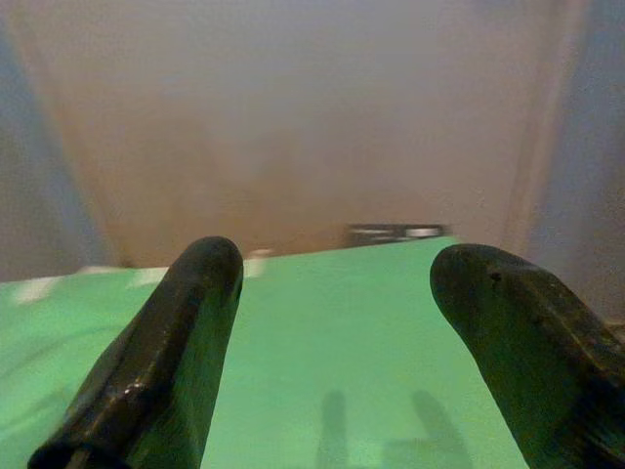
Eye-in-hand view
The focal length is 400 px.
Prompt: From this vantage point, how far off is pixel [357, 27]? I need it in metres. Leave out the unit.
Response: 0.639

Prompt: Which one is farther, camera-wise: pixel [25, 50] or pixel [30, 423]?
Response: pixel [25, 50]

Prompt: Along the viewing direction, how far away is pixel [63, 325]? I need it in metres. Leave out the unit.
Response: 0.411

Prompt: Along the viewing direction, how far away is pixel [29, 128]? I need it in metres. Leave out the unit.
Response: 0.837

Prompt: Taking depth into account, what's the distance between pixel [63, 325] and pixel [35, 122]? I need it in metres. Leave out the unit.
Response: 0.616

